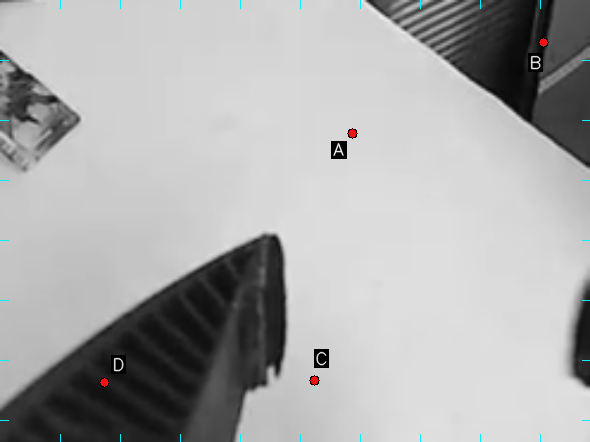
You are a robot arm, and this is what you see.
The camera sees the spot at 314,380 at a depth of 18.6 inches.
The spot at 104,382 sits 4.1 inches from the camera.
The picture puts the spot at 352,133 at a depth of 22.9 inches.
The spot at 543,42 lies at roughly 48.4 inches from the camera.
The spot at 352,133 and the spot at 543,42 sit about 29.1 inches from each other.
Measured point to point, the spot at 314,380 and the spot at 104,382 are 14.8 inches apart.
